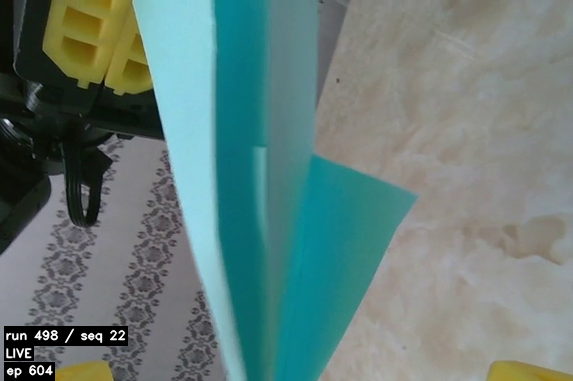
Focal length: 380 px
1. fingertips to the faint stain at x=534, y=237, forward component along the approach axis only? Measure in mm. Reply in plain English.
126 mm ahead.
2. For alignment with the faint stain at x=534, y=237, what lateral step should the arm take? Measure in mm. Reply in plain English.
Best guess: 136 mm to the right.
